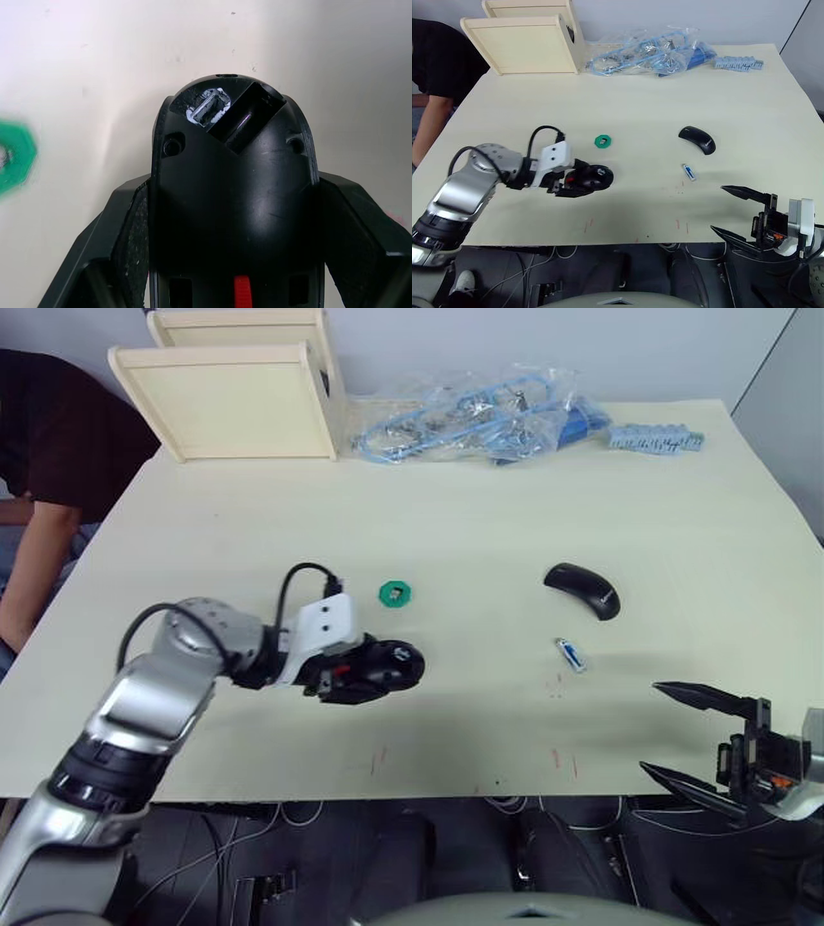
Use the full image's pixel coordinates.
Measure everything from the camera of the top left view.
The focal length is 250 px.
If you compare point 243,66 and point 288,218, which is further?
point 243,66

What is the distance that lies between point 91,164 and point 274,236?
11.8 cm

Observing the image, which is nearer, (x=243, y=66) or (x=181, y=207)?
(x=181, y=207)

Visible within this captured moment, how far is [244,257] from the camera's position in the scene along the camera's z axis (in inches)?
2.94

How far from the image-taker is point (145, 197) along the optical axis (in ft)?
0.26

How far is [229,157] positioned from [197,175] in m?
0.01

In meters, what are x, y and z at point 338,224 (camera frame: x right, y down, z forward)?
(0.037, 0.020, 0.071)

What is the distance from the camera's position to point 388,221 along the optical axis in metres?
0.06

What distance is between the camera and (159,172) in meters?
0.08

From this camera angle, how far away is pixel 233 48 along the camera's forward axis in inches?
6.55

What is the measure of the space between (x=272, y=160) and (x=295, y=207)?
0.02 meters

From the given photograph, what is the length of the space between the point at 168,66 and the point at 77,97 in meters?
0.06

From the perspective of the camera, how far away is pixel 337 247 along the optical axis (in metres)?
0.07

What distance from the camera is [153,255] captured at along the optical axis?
7.8 centimetres

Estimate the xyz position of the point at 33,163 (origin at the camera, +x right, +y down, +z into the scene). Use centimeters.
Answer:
(-10.6, 0.7, 15.1)

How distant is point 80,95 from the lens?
0.17 meters

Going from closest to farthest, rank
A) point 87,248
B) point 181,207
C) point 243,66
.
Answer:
point 87,248 → point 181,207 → point 243,66
